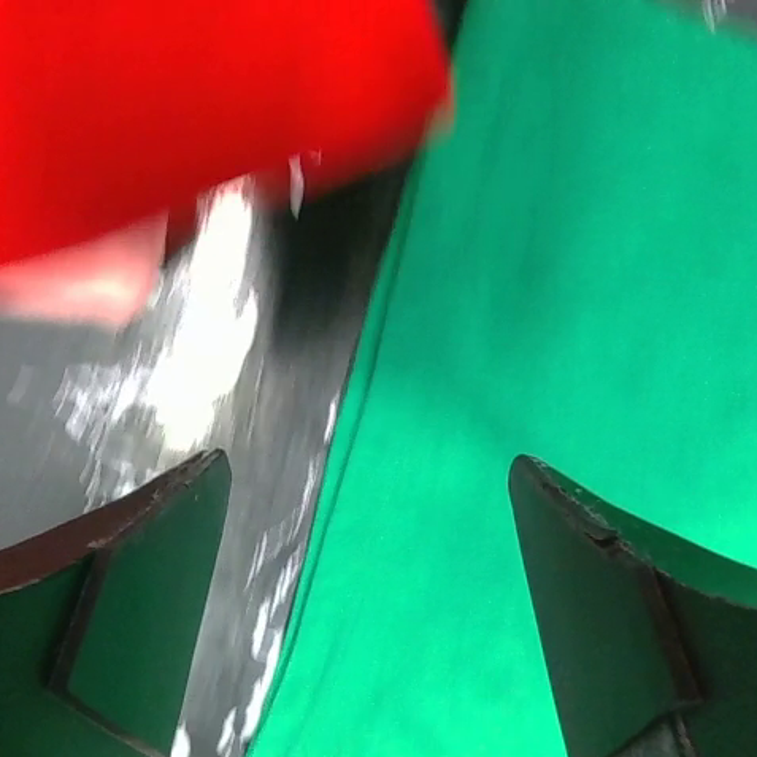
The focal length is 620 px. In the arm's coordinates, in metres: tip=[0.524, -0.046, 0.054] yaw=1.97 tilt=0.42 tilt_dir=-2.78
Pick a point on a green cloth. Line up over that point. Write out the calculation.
Green cloth: pixel (630, 294)
Where the gripper would land: (368, 407)
Error right in the picture ≈ 0.067 m
Error up in the picture ≈ 0.036 m
Picture right, in the arm's axes = (cos(yaw), sin(yaw)) = (cos(1.97), sin(1.97)) = (-0.389, 0.921)
Picture up, in the arm's axes = (-sin(yaw), cos(yaw)) = (-0.921, -0.389)
Move = error right × picture right + error up × picture up = 0.067 × (-0.389, 0.921) + 0.036 × (-0.921, -0.389) = (-0.059, 0.048) m
Goal = tip + move = (0.524, -0.046) + (-0.059, 0.048) = (0.465, 0.002) m
Distance to move = √((-0.059)² + 0.048²) = 0.076 m
Lined up before moving (within 0.02 m)? 0.076 ≥ 0.02, so no
